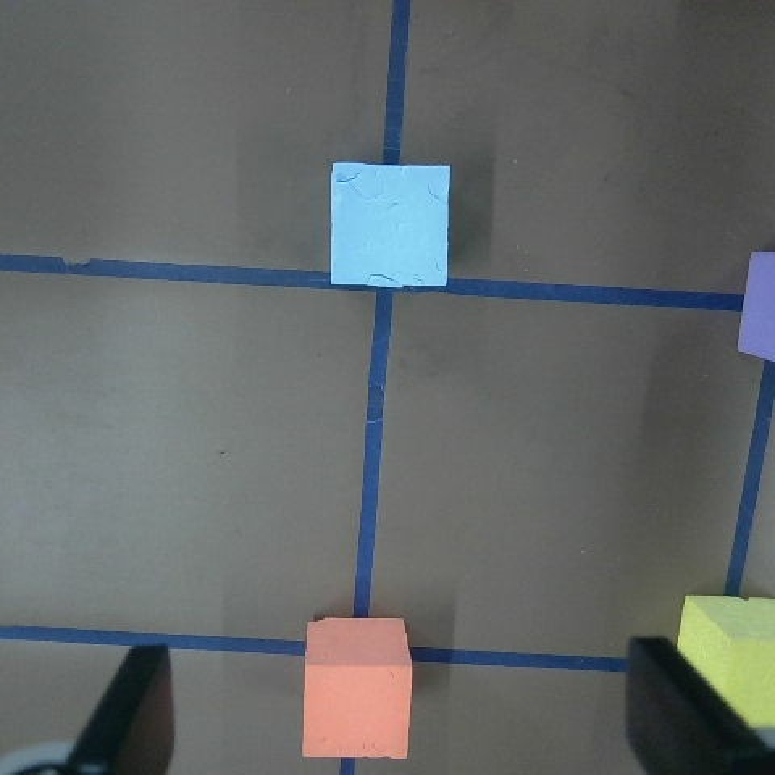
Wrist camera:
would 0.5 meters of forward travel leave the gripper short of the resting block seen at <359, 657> No
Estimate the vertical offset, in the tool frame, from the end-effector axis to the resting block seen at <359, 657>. 0.128 meters down
